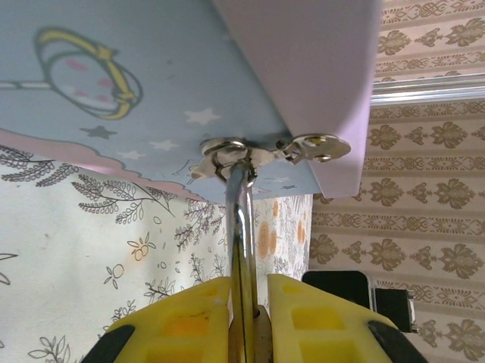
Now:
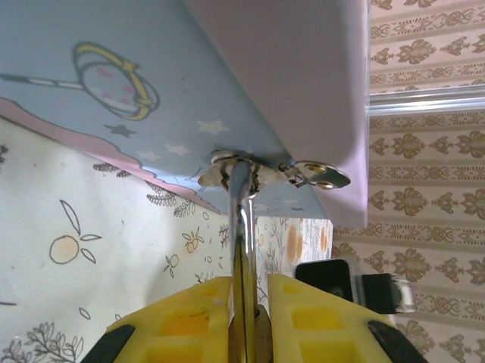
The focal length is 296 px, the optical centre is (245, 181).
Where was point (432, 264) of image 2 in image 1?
[407, 253]
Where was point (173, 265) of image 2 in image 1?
[116, 275]
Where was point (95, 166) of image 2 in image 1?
[5, 177]
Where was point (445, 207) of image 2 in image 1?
[419, 197]
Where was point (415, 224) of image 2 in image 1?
[391, 214]
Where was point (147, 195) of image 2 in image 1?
[79, 204]
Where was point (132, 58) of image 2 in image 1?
moved
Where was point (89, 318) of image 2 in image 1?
[1, 346]
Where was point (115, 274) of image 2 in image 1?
[39, 293]
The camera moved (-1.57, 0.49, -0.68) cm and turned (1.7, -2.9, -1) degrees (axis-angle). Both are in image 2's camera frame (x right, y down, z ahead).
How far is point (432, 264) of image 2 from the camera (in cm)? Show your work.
Match in image 1: (407, 253)
Lens distortion: small
Without the rotation = (407, 253) rotated by (-1.7, 2.9, 1) degrees = (427, 268)
Parallax in x = 427 - 432 = -5 px, too small to triangulate
Depth by eye ≈ 60.0 cm
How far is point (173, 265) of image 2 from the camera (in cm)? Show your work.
Match in image 1: (116, 275)
Lens distortion: small
Without the rotation = (116, 275) rotated by (-1.7, 2.9, 1) degrees = (131, 281)
Parallax in x = 131 - 173 = -42 px
Pixels from centre = 131 - 245 = -114 px
Depth = (focal length × move right - pixels from centre × move ahead) / parallax = (296 × (-1.57) - (-114) × (-0.68)) / (-42) = (-464.72 - 77.52) / (-42) = -542.24 / (-42) = 12.9 cm
